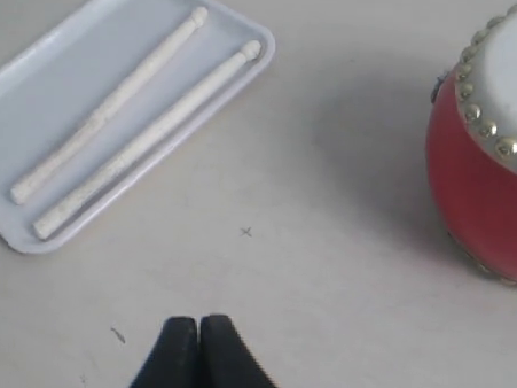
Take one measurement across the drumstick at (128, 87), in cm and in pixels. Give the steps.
Actual size ≈ 22.6 cm
Endpoints: (14, 199), (206, 12)
Size in pixels = √((206 − 14)² + (199 − 12)²) = 268 px
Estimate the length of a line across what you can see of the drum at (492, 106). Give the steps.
Actual size ≈ 13.0 cm
Endpoints: (492, 18), (492, 271)
Size in pixels = 271 − 18 = 253 px
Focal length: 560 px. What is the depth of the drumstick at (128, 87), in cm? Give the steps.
Depth = focal length × actual size ÷ size in pixels = 560 × 22.6 ÷ 268 = 47.2 cm
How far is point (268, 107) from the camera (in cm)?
42.9
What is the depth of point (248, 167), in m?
0.404
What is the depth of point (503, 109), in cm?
25.6
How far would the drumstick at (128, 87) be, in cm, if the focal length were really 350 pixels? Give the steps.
Depth = focal length × actual size ÷ size in pixels = 350 × 22.6 ÷ 268 = 29.5 cm
